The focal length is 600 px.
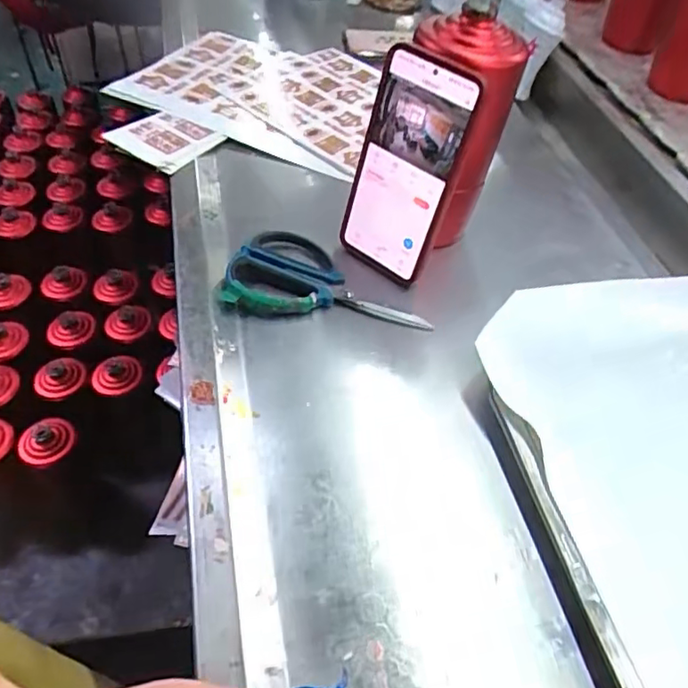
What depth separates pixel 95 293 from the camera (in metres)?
1.047

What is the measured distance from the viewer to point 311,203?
604mm

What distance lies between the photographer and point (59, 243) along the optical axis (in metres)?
1.186

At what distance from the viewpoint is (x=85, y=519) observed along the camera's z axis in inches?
36.73

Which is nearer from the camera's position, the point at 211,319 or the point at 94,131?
the point at 211,319

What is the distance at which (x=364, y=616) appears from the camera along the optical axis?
1.066ft

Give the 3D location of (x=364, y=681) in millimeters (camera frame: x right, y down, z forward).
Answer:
(11, 172, 305)

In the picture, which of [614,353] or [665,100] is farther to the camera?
[665,100]

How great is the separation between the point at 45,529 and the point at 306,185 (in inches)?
27.04

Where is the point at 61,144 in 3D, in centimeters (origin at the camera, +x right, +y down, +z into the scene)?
(-63.5, -44.8, 134.1)

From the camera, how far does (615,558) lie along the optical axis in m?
0.431

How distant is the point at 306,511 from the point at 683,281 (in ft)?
1.204

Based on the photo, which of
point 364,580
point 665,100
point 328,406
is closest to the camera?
point 364,580

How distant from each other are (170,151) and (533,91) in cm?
49.4

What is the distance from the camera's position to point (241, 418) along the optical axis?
0.400 metres

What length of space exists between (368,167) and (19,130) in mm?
1183

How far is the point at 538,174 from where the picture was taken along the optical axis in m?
0.625

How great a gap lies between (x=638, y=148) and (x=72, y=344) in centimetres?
85.6

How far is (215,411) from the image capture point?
40.0 cm

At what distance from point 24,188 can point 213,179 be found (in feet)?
2.795

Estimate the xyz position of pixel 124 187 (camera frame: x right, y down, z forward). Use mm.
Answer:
(-455, -324, 1234)

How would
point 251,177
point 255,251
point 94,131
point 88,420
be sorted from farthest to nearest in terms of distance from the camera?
point 94,131
point 88,420
point 251,177
point 255,251

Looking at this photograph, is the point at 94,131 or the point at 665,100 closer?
the point at 665,100
